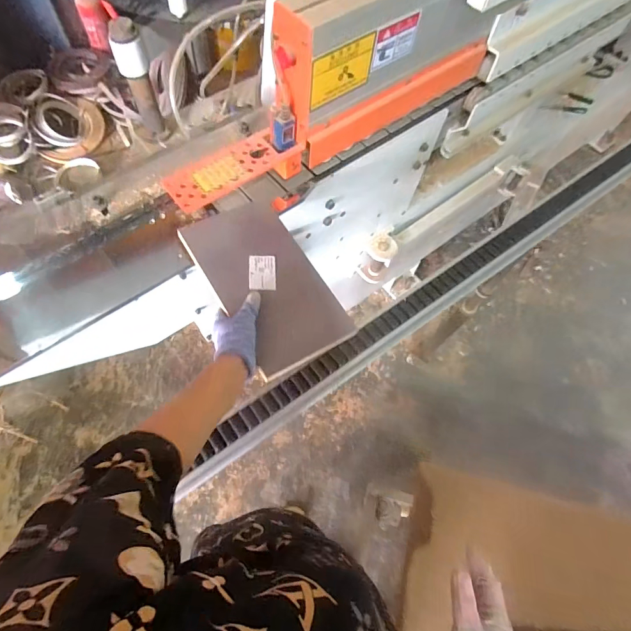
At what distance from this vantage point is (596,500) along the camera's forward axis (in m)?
1.27

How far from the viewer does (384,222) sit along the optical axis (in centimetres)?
104.0

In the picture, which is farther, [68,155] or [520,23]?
[68,155]

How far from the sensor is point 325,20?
1.690 ft

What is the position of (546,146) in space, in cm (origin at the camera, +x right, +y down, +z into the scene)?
(76.5, -56.0, 139.1)

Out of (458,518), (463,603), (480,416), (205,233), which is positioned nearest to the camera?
(463,603)

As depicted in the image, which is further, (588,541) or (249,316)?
(588,541)

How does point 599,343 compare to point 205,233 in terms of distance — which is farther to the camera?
point 599,343

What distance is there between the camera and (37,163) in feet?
6.19

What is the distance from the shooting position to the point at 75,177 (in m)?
1.91

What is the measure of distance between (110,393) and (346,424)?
923mm

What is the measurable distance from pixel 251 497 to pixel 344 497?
1.057 ft

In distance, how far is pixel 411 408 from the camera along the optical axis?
1.42 meters

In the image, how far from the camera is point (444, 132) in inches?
35.44

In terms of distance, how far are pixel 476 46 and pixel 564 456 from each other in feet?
4.19

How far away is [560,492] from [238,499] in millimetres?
1088

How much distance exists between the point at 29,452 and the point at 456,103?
1.74 meters

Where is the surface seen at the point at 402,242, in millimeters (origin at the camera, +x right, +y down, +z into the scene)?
(237, -198, 1107)

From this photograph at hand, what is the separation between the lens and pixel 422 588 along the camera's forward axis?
0.62 metres

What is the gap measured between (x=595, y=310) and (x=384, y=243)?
111.7cm

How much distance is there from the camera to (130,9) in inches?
37.67

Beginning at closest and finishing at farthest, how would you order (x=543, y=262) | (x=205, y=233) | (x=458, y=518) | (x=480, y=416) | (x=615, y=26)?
(x=205, y=233), (x=458, y=518), (x=615, y=26), (x=480, y=416), (x=543, y=262)

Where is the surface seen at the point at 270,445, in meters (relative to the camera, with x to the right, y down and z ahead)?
(-0.166, 0.469, 1.320)
